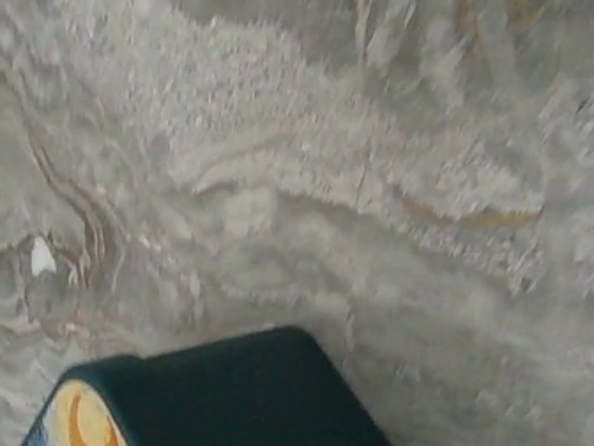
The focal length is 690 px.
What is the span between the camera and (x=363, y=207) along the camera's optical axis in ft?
0.635

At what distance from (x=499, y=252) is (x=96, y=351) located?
18.0cm

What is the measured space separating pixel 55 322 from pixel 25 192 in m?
0.063

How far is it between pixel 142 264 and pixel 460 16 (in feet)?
0.485

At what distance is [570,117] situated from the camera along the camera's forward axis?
156mm

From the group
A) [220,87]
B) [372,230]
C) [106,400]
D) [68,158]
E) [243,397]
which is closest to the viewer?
[106,400]

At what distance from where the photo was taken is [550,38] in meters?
0.158

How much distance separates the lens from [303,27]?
0.670ft

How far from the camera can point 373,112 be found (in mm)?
190

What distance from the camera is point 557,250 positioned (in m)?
0.160

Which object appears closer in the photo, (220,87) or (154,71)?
(220,87)

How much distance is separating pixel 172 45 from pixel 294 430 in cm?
14.1

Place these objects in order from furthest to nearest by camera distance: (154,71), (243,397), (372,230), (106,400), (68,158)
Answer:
1. (68,158)
2. (154,71)
3. (372,230)
4. (243,397)
5. (106,400)

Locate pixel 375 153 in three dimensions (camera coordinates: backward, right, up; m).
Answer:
(-0.190, 0.021, 0.019)

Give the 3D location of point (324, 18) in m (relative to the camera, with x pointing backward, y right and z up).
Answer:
(-0.199, 0.008, 0.058)

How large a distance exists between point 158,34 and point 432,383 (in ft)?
0.503

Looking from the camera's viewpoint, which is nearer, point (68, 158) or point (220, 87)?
point (220, 87)

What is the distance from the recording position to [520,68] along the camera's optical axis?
0.163m

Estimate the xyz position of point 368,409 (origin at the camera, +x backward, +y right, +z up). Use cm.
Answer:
(-19.4, 2.0, -5.2)

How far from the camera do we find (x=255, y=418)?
0.168m

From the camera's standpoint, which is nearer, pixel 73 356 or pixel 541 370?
pixel 541 370

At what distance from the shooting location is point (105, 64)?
26.9 centimetres

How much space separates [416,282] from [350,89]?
0.056 meters
